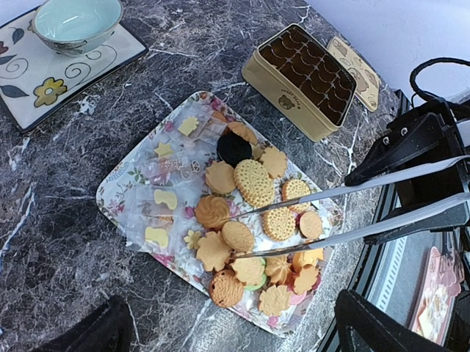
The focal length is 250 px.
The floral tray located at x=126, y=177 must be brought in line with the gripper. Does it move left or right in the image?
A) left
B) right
B) right
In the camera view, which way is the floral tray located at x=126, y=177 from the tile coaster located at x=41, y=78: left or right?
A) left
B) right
B) right
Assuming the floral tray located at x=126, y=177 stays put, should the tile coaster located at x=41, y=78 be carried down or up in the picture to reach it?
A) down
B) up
A) down
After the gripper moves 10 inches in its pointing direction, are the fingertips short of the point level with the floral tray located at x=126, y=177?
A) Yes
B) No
B) No
